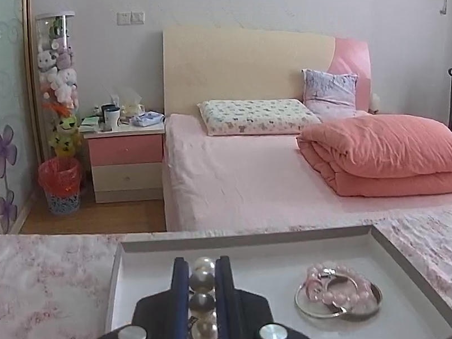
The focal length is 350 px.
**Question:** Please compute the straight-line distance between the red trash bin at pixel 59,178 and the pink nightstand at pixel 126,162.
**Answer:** 40.1 centimetres

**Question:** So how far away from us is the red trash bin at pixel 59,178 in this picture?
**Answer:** 183.3 centimetres

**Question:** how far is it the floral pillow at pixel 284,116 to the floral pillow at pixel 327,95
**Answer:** 49.2 centimetres

